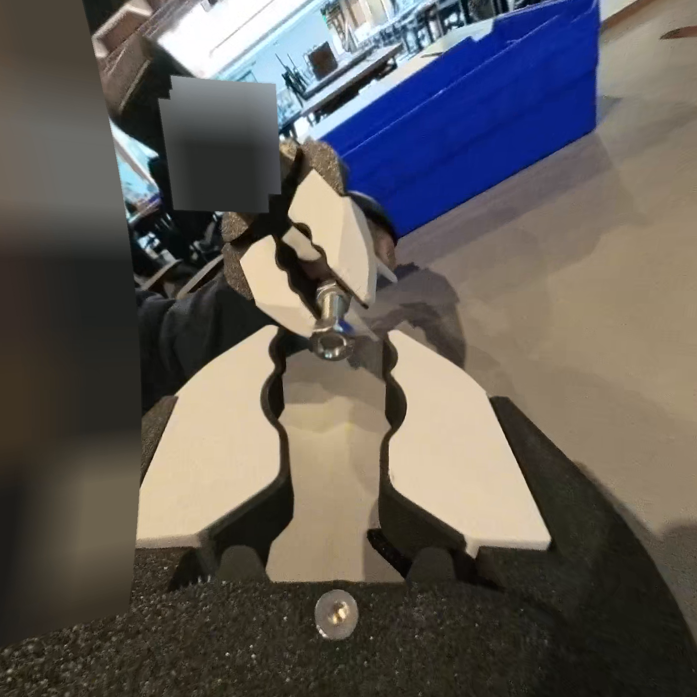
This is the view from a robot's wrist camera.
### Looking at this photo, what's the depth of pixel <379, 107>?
50.0 centimetres.

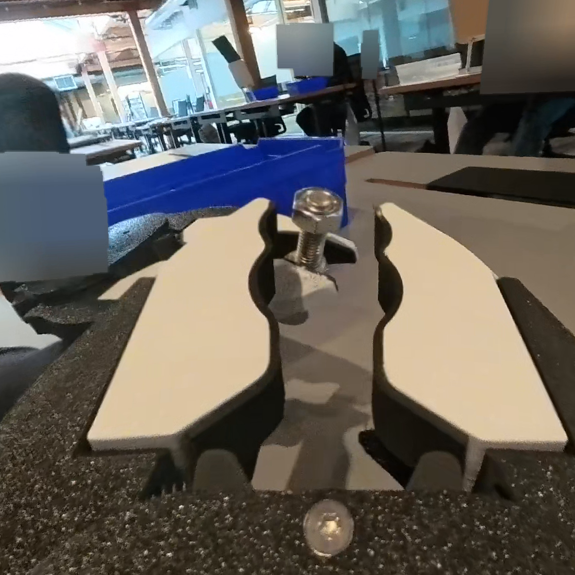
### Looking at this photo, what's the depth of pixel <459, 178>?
55.6 centimetres.

